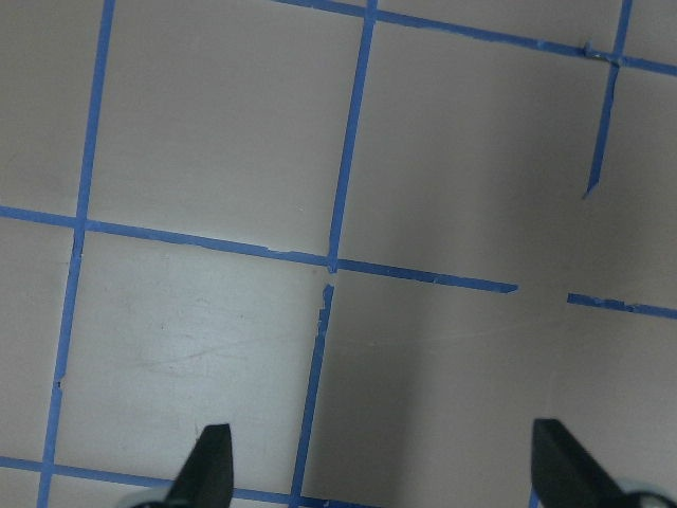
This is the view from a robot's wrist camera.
> Estimate depth: point <510, 370>. [cm] No need to be exact. Format: JSON
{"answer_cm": 49}
> Tell me how far into the scene point <444, 197> sits, measured from the camera. [cm] No need to be exact. Format: JSON
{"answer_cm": 48}
> distance from camera to point <315, 51>? [cm] No need to be exact. Format: JSON
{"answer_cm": 46}
> Can you measure point <537, 148> to point <510, 370>? [cm] No need to be exact. Format: JSON
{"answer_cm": 22}
> Compute the depth of point <430, 204> in camera coordinates. [cm] No need to be exact. Format: JSON
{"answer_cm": 48}
> How far into the scene is point <276, 227>, counting from the camera? [cm] No need to be exact. Format: JSON
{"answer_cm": 47}
> distance from camera to point <537, 148>? [cm] No need to be exact. Format: JSON
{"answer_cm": 48}
